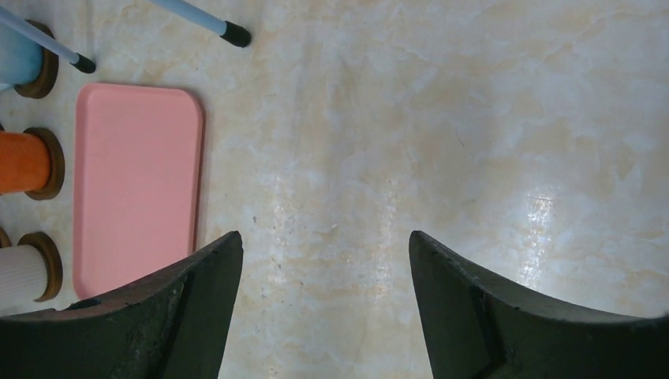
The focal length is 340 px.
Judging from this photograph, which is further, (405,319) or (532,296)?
(405,319)

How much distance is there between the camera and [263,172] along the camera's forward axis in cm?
35.3

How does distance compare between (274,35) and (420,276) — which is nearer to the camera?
(420,276)

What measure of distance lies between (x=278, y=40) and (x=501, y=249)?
0.909ft

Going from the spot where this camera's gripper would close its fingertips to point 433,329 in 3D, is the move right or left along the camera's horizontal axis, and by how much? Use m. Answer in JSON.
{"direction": "right", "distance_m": 0.037}

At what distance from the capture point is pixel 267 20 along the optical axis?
1.109ft

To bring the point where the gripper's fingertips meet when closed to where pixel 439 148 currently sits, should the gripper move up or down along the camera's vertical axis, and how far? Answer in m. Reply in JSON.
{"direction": "up", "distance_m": 0.056}

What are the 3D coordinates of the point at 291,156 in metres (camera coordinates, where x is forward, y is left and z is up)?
(0.338, 0.043, 0.035)

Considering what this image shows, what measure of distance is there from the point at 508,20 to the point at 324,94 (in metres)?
0.159

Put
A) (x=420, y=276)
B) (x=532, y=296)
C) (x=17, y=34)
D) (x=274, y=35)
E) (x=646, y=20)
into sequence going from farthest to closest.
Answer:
(x=17, y=34), (x=274, y=35), (x=646, y=20), (x=420, y=276), (x=532, y=296)

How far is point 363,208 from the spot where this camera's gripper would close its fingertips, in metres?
0.166

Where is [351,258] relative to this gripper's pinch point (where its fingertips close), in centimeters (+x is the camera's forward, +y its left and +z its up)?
(17.2, -2.0, -4.2)

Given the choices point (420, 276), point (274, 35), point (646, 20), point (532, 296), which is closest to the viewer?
point (532, 296)

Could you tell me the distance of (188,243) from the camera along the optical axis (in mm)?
401

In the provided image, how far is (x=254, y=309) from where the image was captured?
37.1 cm

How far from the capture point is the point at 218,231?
0.383 m

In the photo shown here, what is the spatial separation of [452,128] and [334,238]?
144mm

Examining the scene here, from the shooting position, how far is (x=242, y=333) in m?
0.381

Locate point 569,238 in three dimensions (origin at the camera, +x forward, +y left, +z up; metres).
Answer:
(0.248, -0.173, -0.035)

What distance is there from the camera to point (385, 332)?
31.3cm

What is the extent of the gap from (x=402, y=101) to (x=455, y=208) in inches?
3.95

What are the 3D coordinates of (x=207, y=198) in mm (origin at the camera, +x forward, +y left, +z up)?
(386, 144, -8)

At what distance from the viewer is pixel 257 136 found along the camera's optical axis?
1.156 ft

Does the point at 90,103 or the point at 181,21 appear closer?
the point at 181,21

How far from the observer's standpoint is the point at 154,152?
415mm

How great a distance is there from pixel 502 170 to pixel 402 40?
134 mm

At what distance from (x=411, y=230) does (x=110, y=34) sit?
44.8cm
